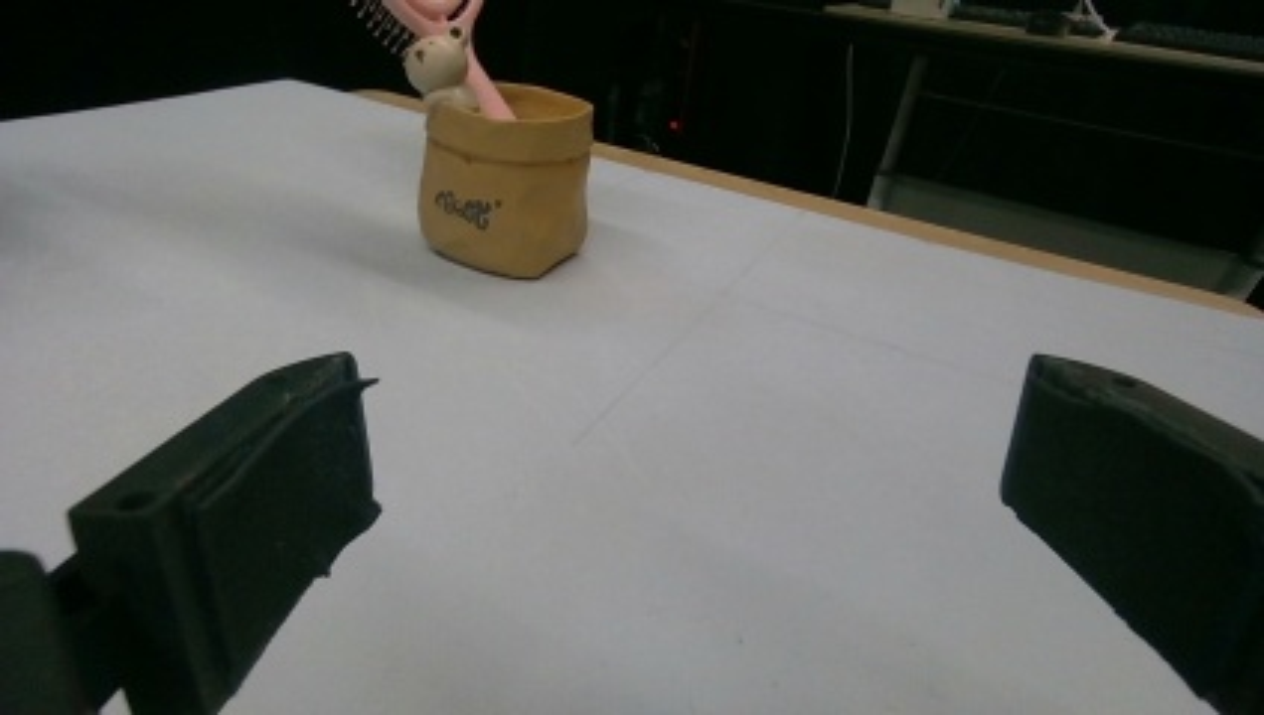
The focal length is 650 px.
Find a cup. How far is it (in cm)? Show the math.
Pixel: (505, 180)
Edges: (423, 175), (586, 186)
Size in the image = √((586 - 423)² + (186 - 175)²) = 163 px
True size ≈ 7.8 cm
Depth = focal length · true size / size in the image = 650 · 7.8 / 163 = 31.1 cm
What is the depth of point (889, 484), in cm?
21.6
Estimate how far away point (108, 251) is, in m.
0.305
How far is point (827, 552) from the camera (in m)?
0.190
